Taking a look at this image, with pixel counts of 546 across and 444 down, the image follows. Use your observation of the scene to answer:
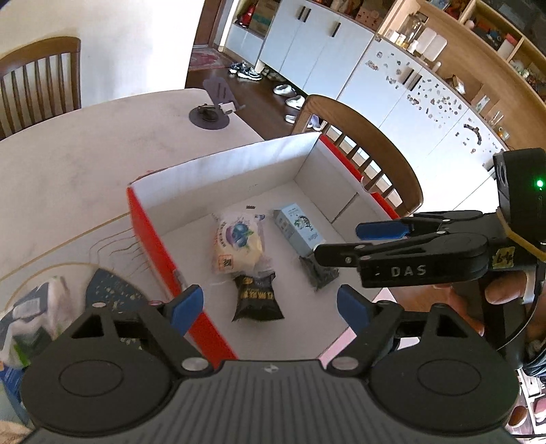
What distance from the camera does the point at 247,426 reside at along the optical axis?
0.040 m

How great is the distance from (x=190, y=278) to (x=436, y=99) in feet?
5.883

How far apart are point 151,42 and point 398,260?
1254mm

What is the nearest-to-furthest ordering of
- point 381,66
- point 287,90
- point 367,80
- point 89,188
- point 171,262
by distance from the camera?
1. point 171,262
2. point 89,188
3. point 381,66
4. point 367,80
5. point 287,90

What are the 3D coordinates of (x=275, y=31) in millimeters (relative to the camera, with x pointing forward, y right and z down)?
(1895, 37, -1849)

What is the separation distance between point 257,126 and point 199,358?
192.7 centimetres

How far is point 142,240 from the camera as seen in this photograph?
0.236 metres

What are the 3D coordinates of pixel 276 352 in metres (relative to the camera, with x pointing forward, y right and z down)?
(0.275, 0.006, 0.145)

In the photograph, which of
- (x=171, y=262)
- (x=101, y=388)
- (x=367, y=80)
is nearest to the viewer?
(x=101, y=388)

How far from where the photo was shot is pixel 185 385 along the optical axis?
0.166 feet

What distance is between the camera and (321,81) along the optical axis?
1.860 meters

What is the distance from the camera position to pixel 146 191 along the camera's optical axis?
0.738 feet

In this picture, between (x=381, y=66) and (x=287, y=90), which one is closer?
(x=381, y=66)

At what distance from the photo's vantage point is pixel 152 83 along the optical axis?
1.027 m

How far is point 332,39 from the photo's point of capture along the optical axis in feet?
5.209

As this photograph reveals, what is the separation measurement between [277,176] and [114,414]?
1.241 feet

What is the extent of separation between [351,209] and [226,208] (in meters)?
0.185

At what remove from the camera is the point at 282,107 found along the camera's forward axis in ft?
6.912

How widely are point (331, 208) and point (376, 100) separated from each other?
65.00 inches

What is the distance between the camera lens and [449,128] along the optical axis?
1.302 metres

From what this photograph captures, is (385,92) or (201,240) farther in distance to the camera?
(385,92)

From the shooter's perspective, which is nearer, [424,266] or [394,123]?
[424,266]

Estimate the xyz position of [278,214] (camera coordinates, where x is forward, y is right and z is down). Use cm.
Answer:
(36.2, 1.0, -1.8)
